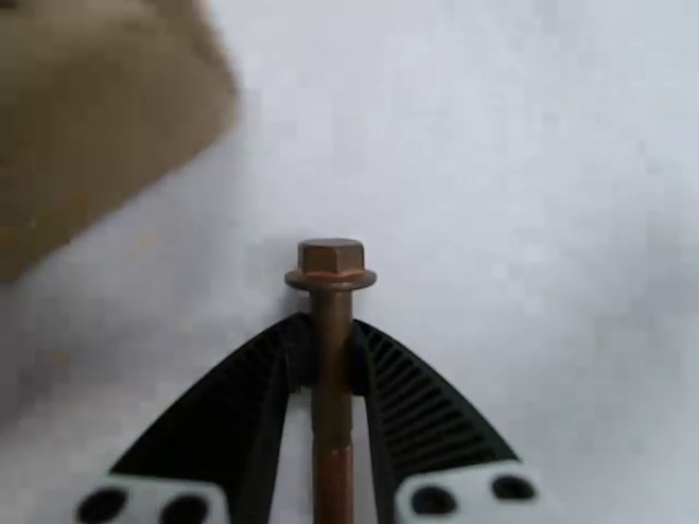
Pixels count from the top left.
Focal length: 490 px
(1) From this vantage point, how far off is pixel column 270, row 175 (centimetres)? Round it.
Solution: 14 cm
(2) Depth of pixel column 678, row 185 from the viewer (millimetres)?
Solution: 142 mm
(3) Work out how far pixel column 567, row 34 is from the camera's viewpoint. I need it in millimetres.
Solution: 138 mm
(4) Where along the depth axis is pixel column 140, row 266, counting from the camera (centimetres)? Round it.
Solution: 13 cm
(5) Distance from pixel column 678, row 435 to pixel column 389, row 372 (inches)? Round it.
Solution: 4 in
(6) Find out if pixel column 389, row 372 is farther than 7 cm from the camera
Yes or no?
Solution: Yes
